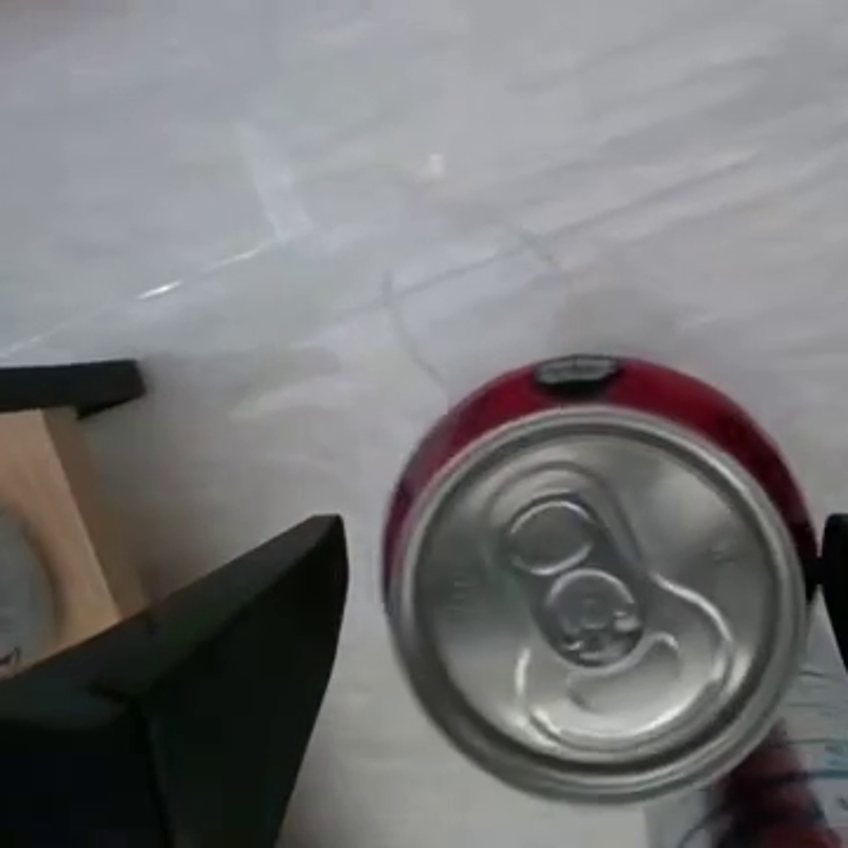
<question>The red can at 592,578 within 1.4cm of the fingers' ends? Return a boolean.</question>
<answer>False</answer>
